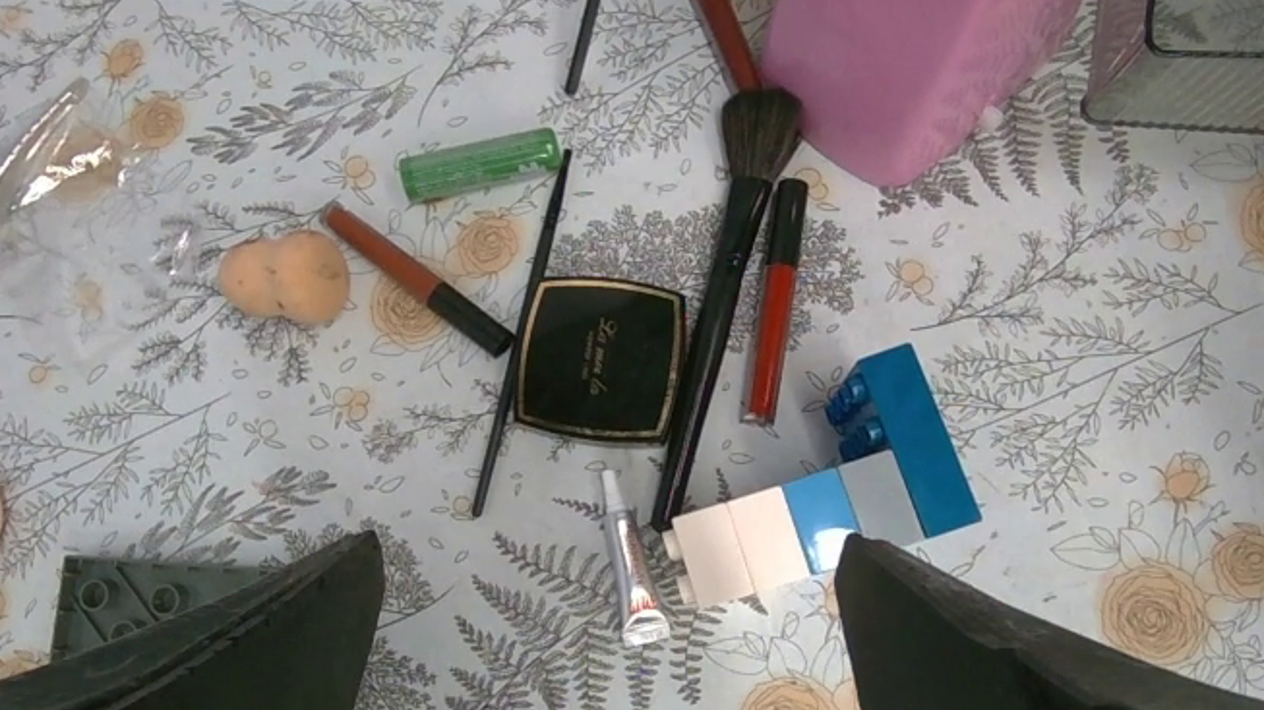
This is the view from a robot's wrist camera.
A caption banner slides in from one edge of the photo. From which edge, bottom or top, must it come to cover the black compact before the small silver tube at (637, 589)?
Top

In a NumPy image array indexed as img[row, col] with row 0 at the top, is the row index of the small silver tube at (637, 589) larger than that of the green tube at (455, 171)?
Yes

